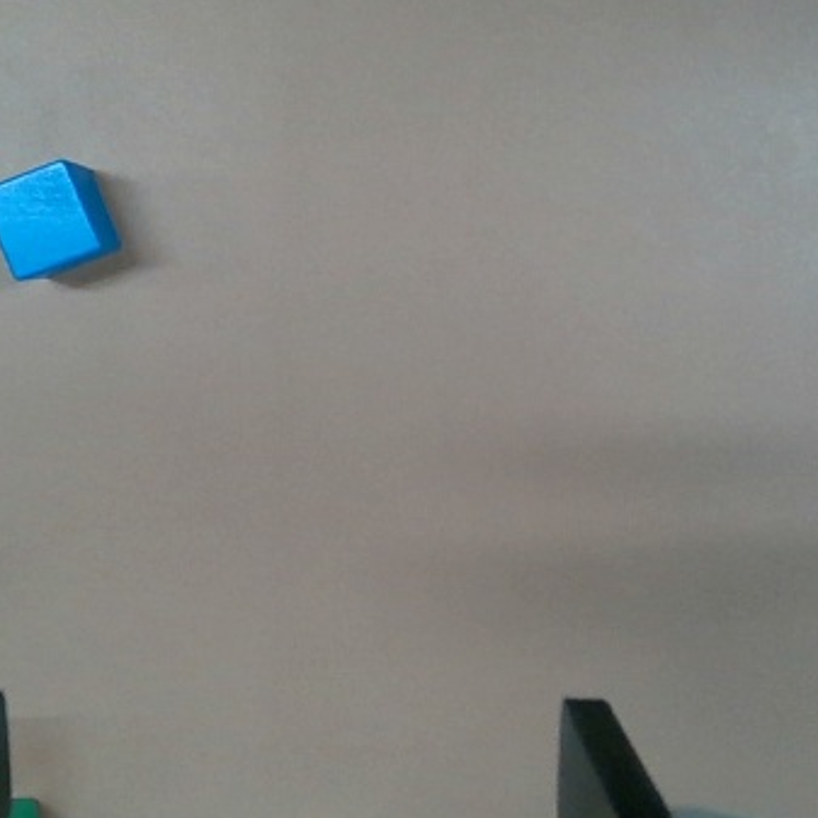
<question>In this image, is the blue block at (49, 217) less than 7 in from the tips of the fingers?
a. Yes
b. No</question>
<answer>b. No</answer>
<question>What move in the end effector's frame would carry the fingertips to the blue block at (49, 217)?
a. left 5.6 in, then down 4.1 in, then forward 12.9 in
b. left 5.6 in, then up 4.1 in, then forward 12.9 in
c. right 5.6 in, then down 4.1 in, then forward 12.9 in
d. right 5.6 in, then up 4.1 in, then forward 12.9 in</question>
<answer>b. left 5.6 in, then up 4.1 in, then forward 12.9 in</answer>
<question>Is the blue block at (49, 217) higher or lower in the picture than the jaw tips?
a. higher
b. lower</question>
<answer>a. higher</answer>
